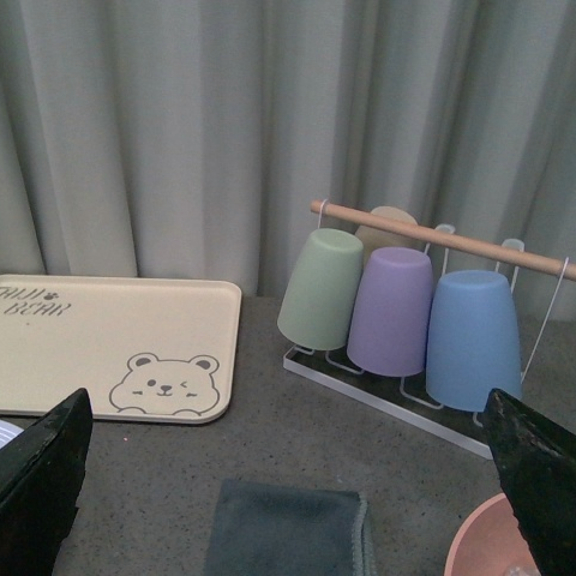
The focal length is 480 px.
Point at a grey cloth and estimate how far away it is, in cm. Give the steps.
Location: (271, 531)
Edges: (213, 528), (369, 528)
Apparent span = 369 - 213 = 156 px
True span ≈ 11.9 cm
Distance = focal length × true span / apparent span = 480 × 11.9 / 156 = 36.6 cm
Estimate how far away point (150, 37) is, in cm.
53.4
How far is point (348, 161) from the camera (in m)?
0.622
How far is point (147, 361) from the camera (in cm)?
55.3
